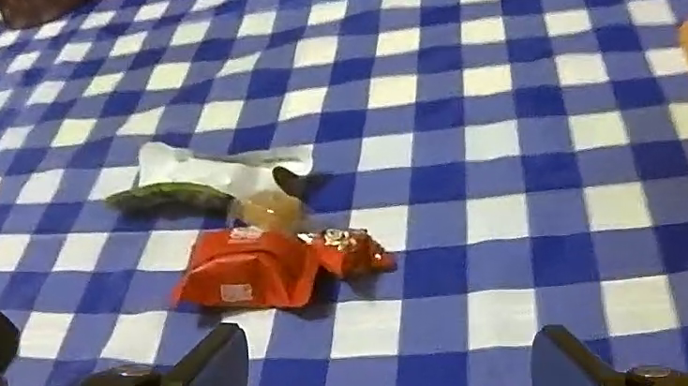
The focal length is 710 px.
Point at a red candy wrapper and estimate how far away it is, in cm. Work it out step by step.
Location: (241, 268)
Opposite edges: (187, 266), (317, 268)
Span in pixels = √((317 − 187)² + (268 − 266)²) = 130 px
True span ≈ 5.7 cm
Distance from the camera = focal length × true span / span in pixels = 710 × 5.7 / 130 = 31.1 cm
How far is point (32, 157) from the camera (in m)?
0.427
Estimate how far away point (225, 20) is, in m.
0.519
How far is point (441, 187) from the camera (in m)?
0.335
